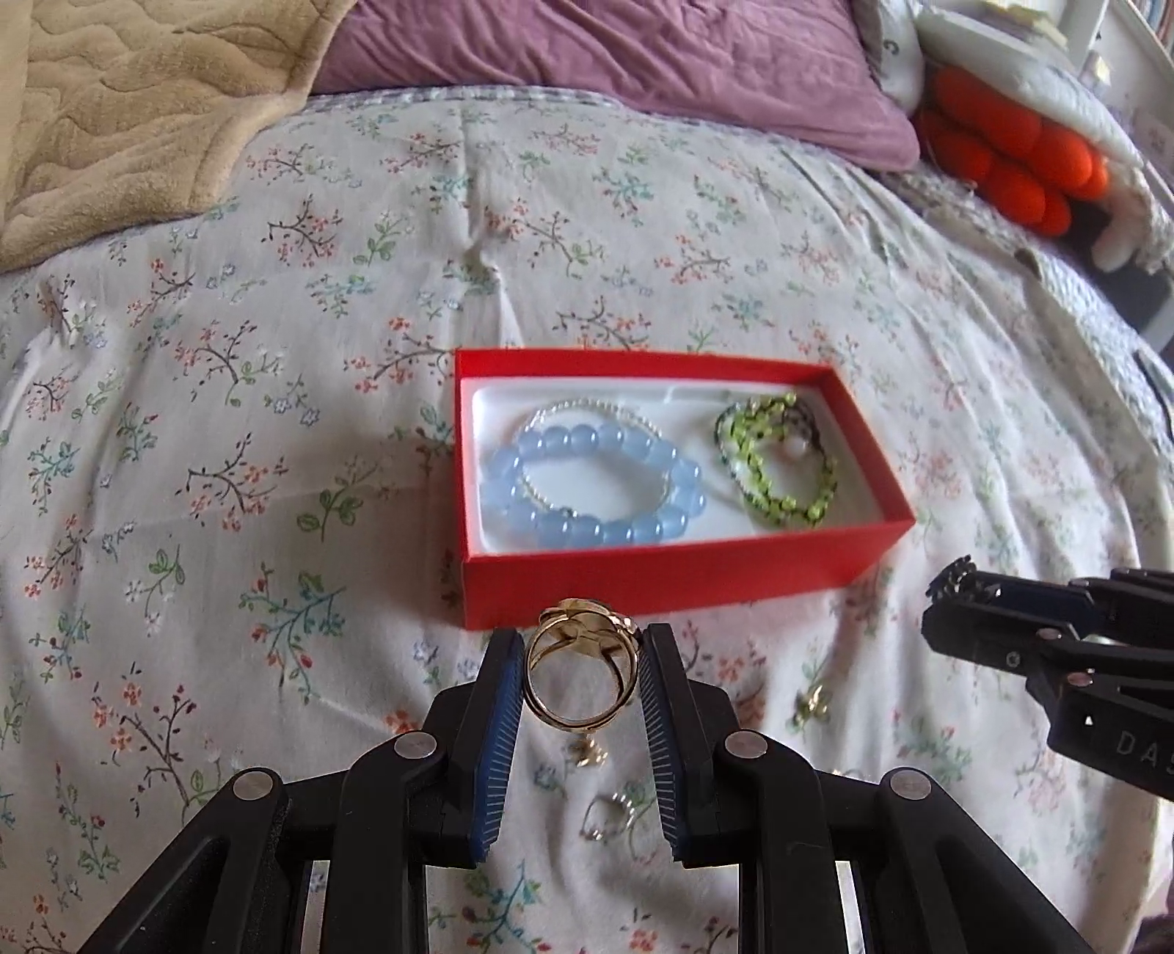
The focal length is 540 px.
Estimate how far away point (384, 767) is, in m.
0.070
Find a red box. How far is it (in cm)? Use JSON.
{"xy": [507, 588], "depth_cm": 17.0}
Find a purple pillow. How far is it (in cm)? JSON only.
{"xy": [764, 64], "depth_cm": 47.7}
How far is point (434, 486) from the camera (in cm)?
22.2
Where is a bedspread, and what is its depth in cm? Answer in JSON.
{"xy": [230, 568], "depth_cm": 18.1}
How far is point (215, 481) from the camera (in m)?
0.199
